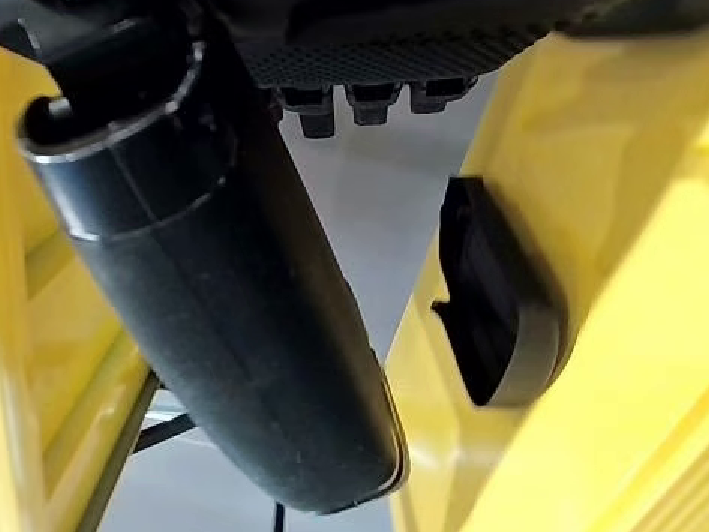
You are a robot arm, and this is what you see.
Of the spot at pixel (688, 0) and the spot at pixel (300, 310), the more distant from the viewpoint is the spot at pixel (688, 0).
Along the camera's viewing axis, the spot at pixel (312, 486) is 8.8 cm out.
The estimated depth of the spot at pixel (688, 9) from the camera is 13.8 cm.
The depth of the spot at pixel (218, 288) is 6.0 cm.
Judging by eye, the spot at pixel (351, 426) is 8.4 cm from the camera.
The spot at pixel (218, 288) and the spot at pixel (351, 426) are 3.9 cm apart.
The depth of the spot at pixel (691, 39) is 14.8 cm.
